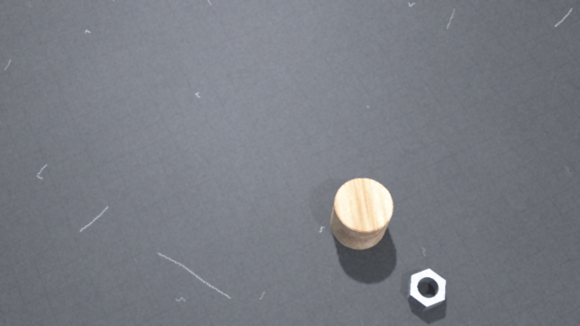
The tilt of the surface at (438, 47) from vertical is 90°.
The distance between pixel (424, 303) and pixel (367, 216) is 0.06 m.
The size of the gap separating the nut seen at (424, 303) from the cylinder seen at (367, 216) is 0.03 m.
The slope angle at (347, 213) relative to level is 0°.
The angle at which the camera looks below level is 64°.
